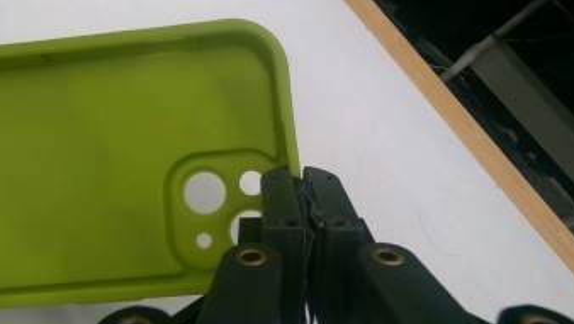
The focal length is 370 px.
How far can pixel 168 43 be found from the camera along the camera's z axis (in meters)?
0.090

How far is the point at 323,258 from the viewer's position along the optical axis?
0.240ft

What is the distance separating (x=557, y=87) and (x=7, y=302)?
193.3 centimetres

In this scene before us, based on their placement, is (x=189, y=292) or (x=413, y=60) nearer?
(x=189, y=292)

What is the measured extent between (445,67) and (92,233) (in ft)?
7.027

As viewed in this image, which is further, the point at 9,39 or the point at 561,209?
the point at 561,209

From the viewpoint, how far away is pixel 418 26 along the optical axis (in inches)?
77.73

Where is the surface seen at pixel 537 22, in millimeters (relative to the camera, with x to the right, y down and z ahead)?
(944, -526, 1468)

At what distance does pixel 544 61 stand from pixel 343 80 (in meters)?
1.600

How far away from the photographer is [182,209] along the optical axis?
0.302ft

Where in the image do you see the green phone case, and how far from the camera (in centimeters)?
(58, 156), 9.1 centimeters

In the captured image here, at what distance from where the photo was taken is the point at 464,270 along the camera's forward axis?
0.275 meters

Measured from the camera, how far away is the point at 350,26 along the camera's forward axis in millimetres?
371

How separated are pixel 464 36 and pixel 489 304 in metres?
1.878

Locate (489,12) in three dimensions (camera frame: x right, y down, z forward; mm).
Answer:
(920, -679, 1754)

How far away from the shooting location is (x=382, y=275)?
63 mm

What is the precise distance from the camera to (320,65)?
313mm

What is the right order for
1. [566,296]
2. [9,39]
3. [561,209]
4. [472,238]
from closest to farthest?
[9,39] → [472,238] → [566,296] → [561,209]
